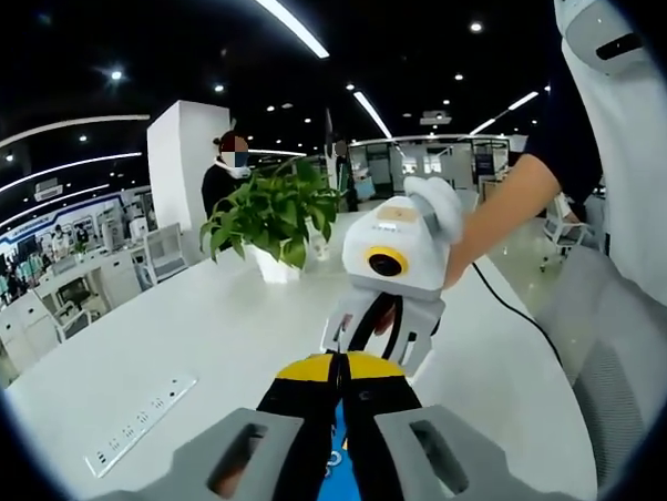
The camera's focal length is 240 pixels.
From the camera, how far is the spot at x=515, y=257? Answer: Looking through the camera, the spot at x=515, y=257 is about 244.4 cm away.
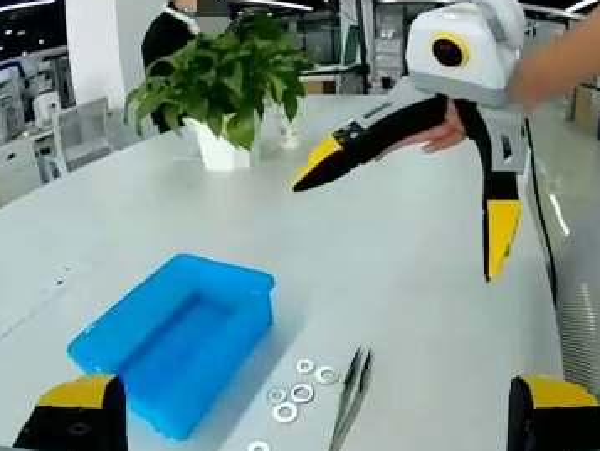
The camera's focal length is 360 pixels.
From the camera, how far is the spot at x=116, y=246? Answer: Looking through the camera, the spot at x=116, y=246 is about 49.6 cm away.
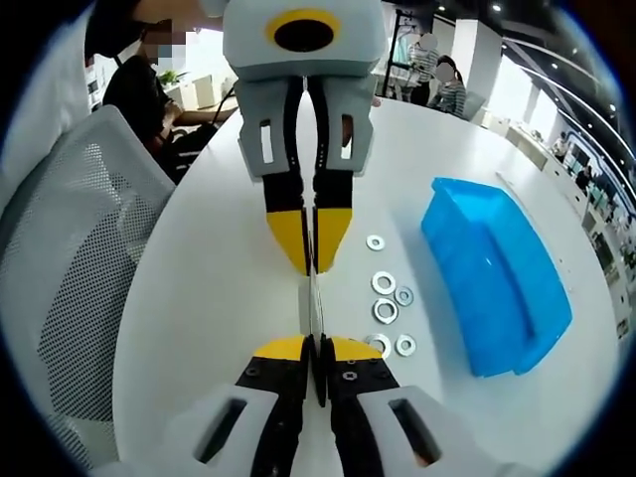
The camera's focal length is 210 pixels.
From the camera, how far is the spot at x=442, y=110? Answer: Looking through the camera, the spot at x=442, y=110 is about 149.2 cm away.
